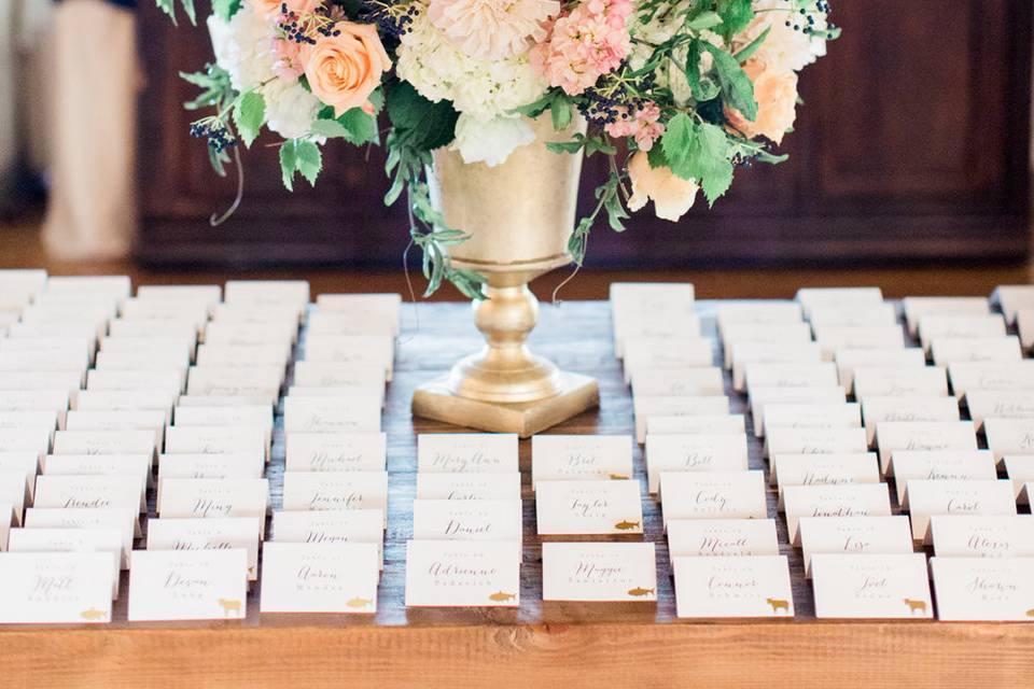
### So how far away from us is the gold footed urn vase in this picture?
1.81 m.

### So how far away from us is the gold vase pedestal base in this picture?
1.82 m.

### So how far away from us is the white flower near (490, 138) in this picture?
1.67 m.

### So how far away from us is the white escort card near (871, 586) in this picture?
1.53 m.

